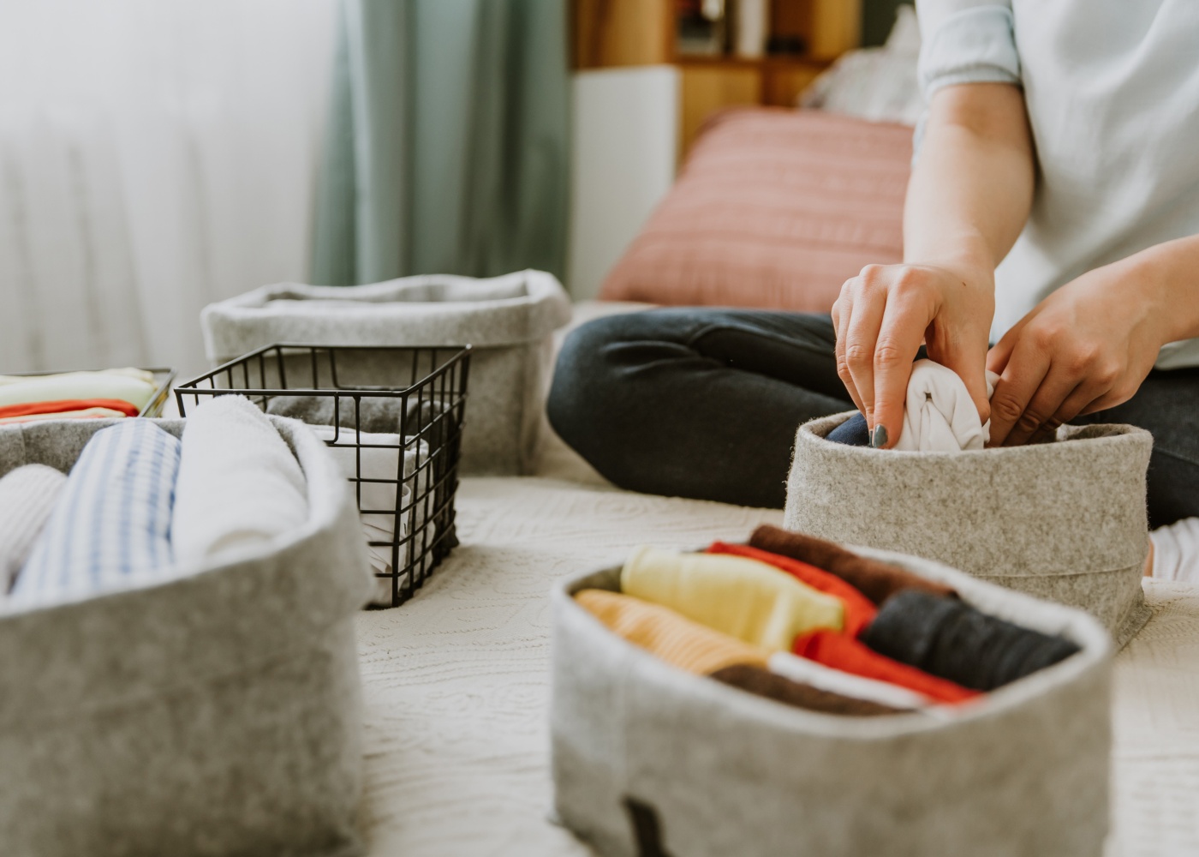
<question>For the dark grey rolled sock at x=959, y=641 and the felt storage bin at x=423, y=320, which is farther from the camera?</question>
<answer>The felt storage bin.</answer>
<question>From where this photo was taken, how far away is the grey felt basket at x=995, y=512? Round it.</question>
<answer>0.78 m.</answer>
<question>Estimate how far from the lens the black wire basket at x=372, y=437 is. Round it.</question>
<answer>0.94 m.</answer>
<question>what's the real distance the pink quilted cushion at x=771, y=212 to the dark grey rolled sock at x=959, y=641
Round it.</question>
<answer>0.97 m.</answer>
